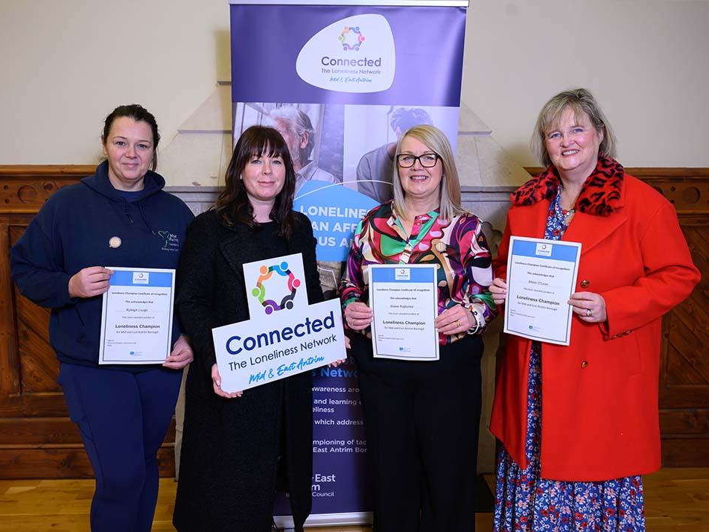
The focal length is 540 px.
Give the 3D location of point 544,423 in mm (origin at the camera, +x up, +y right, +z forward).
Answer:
(-529, 639, 1820)

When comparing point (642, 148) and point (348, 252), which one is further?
point (642, 148)

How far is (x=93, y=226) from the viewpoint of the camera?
179 centimetres

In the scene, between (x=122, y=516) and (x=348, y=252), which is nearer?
(x=122, y=516)

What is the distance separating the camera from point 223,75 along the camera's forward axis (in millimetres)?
2900

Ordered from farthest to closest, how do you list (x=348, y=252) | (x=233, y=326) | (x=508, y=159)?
(x=508, y=159)
(x=348, y=252)
(x=233, y=326)

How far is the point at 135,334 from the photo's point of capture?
5.83 ft

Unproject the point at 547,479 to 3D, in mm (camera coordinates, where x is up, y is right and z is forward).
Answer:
(-735, 666, 1869)

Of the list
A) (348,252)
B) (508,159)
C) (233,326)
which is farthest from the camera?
(508,159)

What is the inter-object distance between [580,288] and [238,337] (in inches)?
44.3

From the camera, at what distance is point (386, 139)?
7.68ft

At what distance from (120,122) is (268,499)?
1360 mm

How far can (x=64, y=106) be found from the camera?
291cm

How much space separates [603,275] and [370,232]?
31.8 inches

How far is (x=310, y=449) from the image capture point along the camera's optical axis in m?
1.96

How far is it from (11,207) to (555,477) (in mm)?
2874

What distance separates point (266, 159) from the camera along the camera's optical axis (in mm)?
1817

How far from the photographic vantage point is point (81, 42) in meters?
2.87

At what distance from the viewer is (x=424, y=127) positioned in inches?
77.5

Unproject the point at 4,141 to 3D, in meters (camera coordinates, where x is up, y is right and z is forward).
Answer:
(0.67, -1.88, 2.89)

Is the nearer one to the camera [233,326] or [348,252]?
[233,326]

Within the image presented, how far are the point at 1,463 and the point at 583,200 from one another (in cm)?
322

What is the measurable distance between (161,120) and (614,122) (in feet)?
8.34
